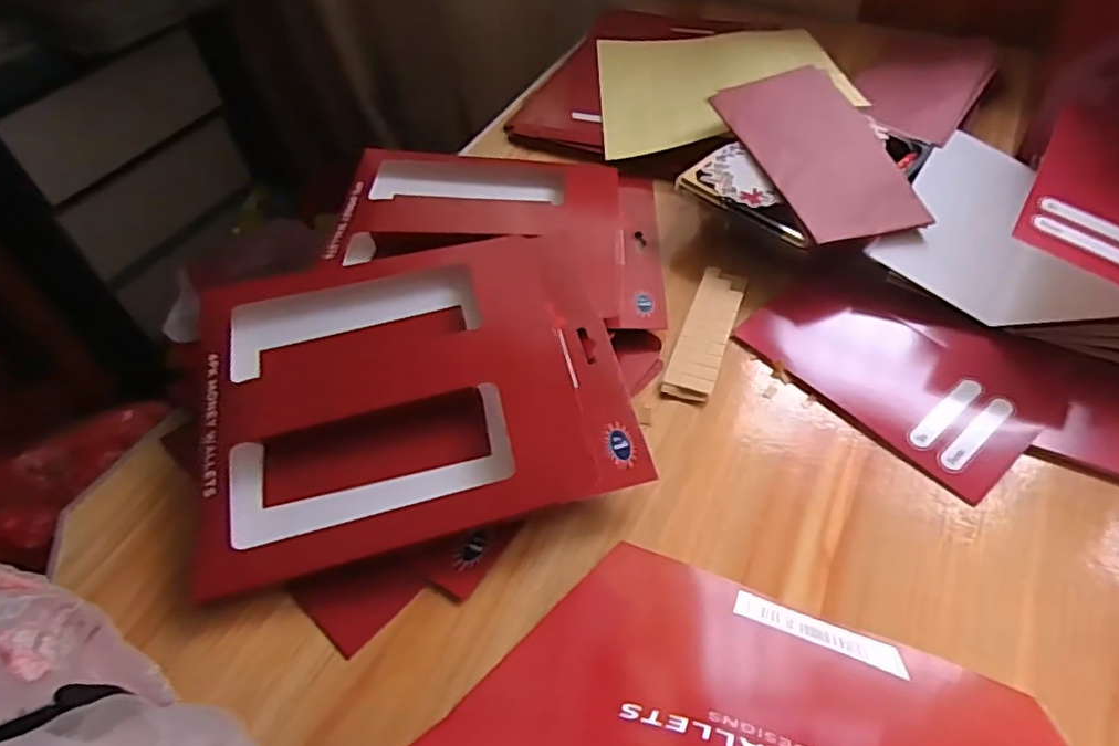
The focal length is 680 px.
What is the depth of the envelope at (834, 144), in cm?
49.6
